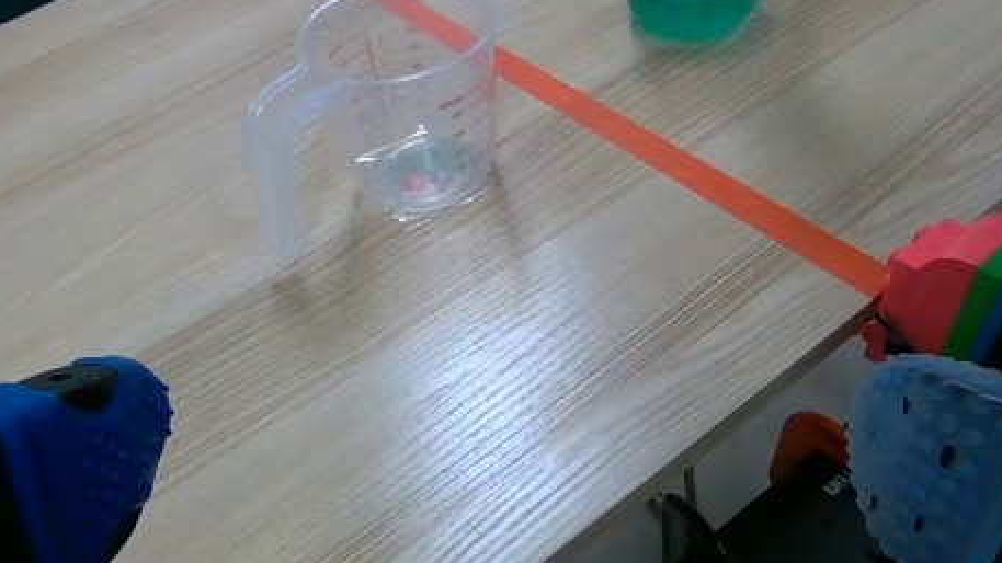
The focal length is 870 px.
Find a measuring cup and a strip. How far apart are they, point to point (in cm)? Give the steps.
Measuring cup: at (402, 97), depth ≈ 37.2 cm
Strip: at (801, 235), depth ≈ 38.7 cm
Difference in the image plane ≈ 18.8 cm
Depth difference = 38.7 − 37.2 = 1.5 cm
Distance = √(difference in the image plane² + depth difference²) = √(18.8² + 1.5²) = 18.9 cm
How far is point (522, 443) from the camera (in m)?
0.338
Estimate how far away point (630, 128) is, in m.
0.452
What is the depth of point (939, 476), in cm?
9.5
